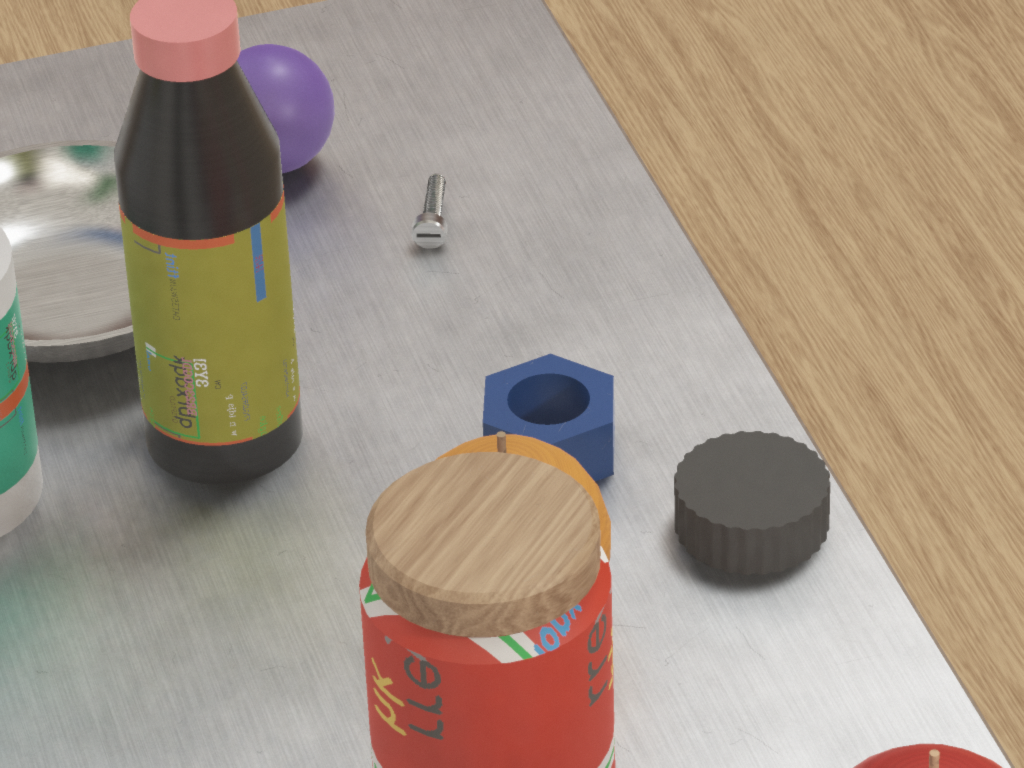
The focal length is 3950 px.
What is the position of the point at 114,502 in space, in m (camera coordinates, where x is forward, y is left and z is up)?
(1.175, 0.118, -0.035)

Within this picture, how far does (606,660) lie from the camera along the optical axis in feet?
3.365

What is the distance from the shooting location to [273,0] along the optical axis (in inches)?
111.23

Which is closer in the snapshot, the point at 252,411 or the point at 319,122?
the point at 252,411

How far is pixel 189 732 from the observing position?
109.5 cm

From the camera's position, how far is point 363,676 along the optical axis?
1.111 meters

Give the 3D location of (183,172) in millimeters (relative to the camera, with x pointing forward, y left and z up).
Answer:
(1113, 93, 60)

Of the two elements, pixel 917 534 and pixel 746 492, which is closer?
pixel 746 492

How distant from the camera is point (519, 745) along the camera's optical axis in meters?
1.016

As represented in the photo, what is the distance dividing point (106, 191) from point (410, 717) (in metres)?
0.320

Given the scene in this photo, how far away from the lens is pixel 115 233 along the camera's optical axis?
127.4 centimetres

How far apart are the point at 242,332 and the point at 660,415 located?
13.6cm

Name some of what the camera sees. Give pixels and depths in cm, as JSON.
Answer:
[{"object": "bolt", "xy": [431, 218], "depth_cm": 126.4}, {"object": "nut", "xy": [556, 409], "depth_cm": 119.2}]

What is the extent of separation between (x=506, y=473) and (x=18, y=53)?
1808mm

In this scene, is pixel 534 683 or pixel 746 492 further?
pixel 746 492

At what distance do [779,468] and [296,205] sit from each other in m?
0.221

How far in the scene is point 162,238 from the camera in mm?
1126

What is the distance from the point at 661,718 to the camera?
43.03 inches
